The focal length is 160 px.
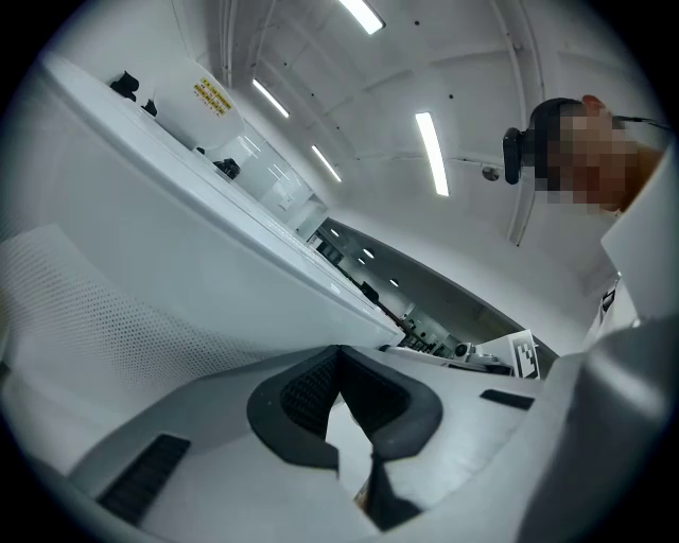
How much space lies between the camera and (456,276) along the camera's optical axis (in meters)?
2.565

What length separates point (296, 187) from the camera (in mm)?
4840

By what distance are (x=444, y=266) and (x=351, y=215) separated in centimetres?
308.9

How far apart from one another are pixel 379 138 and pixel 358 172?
1.585 metres

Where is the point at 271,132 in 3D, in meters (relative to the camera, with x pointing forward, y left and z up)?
(3.624, 1.944, 3.976)

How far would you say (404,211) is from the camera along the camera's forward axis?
3.764 meters

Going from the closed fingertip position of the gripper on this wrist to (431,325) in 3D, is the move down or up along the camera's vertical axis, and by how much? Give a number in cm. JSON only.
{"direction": "down", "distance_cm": 207.9}

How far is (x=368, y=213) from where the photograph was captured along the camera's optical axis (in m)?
4.476

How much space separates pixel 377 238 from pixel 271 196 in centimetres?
346.9

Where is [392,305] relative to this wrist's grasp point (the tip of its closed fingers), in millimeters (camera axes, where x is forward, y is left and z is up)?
(5237, -1870, -1256)

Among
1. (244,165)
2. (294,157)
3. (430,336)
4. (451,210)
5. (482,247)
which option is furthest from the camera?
(430,336)

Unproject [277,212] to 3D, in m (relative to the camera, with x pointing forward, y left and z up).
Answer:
(4.891, 1.973, 1.825)

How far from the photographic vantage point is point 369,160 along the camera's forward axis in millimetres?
3815

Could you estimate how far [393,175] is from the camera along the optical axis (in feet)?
12.016

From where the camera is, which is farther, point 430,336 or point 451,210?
point 430,336

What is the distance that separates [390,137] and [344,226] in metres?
2.781

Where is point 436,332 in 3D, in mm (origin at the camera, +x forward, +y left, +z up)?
(5239, -3697, -2410)

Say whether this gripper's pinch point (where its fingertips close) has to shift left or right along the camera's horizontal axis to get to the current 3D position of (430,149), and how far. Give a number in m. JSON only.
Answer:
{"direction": "right", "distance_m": 1.119}

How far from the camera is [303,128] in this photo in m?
3.992

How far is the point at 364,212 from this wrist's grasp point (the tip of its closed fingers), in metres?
4.861

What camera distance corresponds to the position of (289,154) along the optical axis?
4.208 m

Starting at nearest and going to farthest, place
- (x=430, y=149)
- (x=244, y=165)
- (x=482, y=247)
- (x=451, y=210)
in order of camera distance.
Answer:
1. (x=430, y=149)
2. (x=482, y=247)
3. (x=451, y=210)
4. (x=244, y=165)

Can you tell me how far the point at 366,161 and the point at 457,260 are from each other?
3.418 meters

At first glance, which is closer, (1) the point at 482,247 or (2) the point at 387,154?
(1) the point at 482,247

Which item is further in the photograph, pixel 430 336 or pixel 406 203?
pixel 430 336

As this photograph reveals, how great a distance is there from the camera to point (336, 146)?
4137 millimetres

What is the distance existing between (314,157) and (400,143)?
9.758 ft
